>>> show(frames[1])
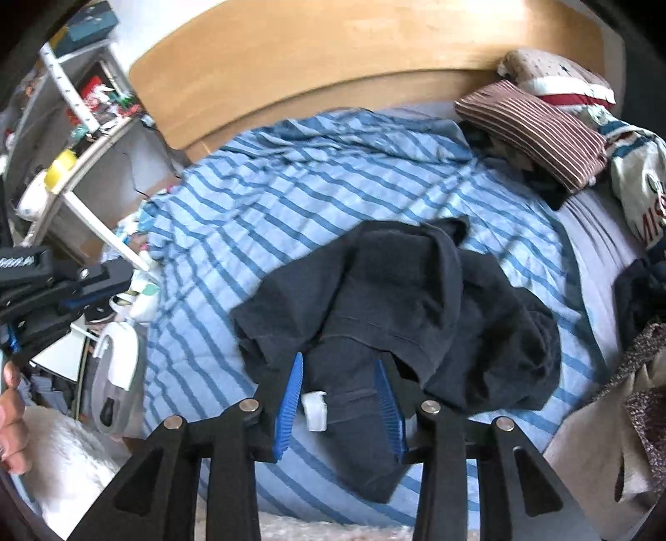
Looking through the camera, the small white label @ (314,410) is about 20.6 centimeters away.
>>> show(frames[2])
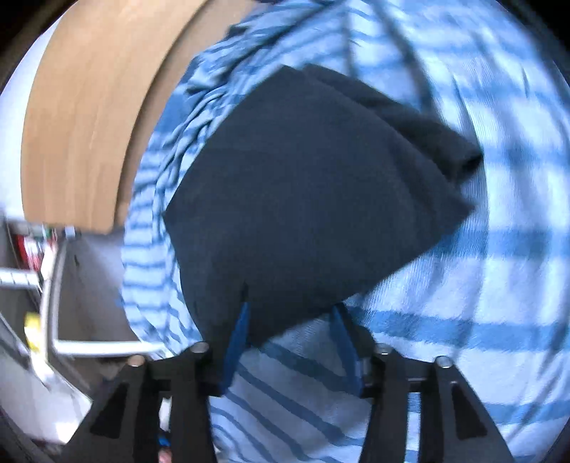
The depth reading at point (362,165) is 9.4 centimeters.
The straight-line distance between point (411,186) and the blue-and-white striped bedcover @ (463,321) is 6.1 centimeters.
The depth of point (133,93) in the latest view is 29.3 centimeters.
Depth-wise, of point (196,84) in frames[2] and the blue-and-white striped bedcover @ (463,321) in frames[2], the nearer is the blue-and-white striped bedcover @ (463,321) in frames[2].
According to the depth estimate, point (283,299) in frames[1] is 28.5 centimeters from the camera.
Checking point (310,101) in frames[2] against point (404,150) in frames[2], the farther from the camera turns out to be point (310,101) in frames[2].
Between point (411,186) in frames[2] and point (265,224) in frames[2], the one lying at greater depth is point (265,224) in frames[2].
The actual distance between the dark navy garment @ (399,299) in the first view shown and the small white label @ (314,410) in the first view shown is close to 12.9 centimeters.
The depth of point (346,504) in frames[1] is 18.7 centimeters.
